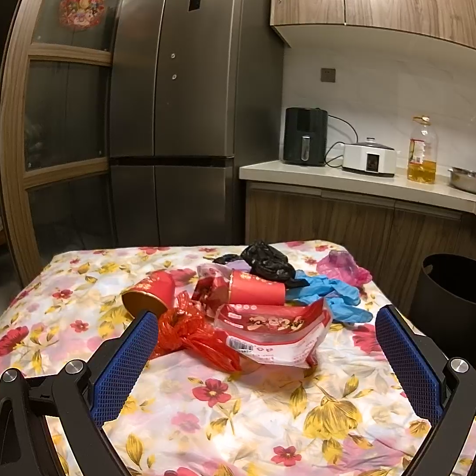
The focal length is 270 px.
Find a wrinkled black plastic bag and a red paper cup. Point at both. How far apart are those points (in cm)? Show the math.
Wrinkled black plastic bag: at (269, 263), depth ≈ 43.4 cm
Red paper cup: at (247, 289), depth ≈ 39.2 cm
Gap in the image plane ≈ 4.8 cm
Depth gap = 43.4 − 39.2 = 4.2 cm
Distance = √(gap in the image plane² + depth gap²) = √(4.8² + 4.2²) = 6.4 cm
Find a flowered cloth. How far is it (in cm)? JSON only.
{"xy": [222, 449], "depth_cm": 20.6}
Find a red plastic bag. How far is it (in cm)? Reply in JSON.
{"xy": [183, 326], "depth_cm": 31.3}
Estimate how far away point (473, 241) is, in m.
0.846
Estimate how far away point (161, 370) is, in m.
0.287
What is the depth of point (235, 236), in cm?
117.9
